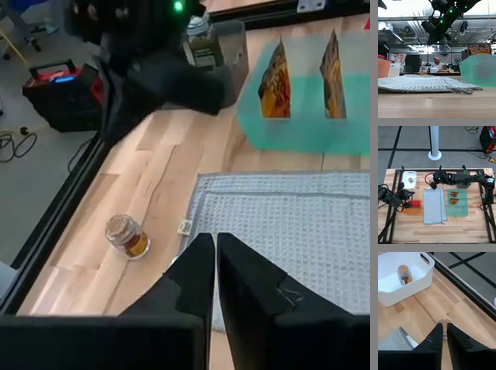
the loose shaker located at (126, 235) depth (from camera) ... 40.6 centimeters
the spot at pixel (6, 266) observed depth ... 148.1 centimeters
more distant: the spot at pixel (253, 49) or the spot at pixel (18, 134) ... the spot at pixel (18, 134)
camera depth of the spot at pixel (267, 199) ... 42.4 centimeters
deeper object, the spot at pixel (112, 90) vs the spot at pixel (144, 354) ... the spot at pixel (112, 90)
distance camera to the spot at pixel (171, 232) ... 44.7 centimeters
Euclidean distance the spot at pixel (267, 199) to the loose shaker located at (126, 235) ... 18.2 centimeters
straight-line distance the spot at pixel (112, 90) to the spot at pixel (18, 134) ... 258.2 centimeters
